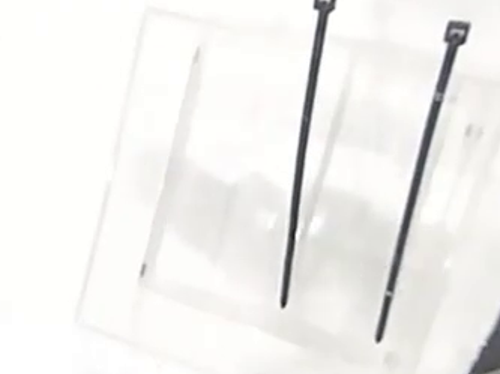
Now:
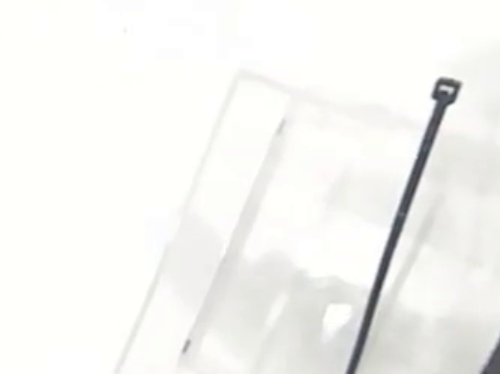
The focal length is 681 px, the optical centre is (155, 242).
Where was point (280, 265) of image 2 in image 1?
[212, 184]
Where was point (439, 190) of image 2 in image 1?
[341, 92]
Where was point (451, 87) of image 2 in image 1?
out of view
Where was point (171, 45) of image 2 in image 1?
out of view
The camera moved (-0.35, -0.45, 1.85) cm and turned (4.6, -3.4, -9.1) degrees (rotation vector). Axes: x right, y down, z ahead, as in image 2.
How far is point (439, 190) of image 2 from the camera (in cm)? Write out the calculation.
Match in image 1: (341, 92)
Lens distortion: small
Corrected for the turn = (341, 92) rotated by (-4.6, 3.4, 9.1) degrees = (400, 180)
Disparity in x = 400 - 439 = -39 px
Pixels from centre = 400 - 155 = 245 px
Depth = (focal length · move right - pixels from centre · move ahead) / disparity = (681 · (-0.35) - 245 · 1.85) / (-39) = (-238.35 - 453.25) / (-39) = -691.6 / (-39) = 17.7 cm
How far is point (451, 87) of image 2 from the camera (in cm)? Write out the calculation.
Match in image 1: out of view, so can't triangulate
Estimated depth ≈ 13.3 cm
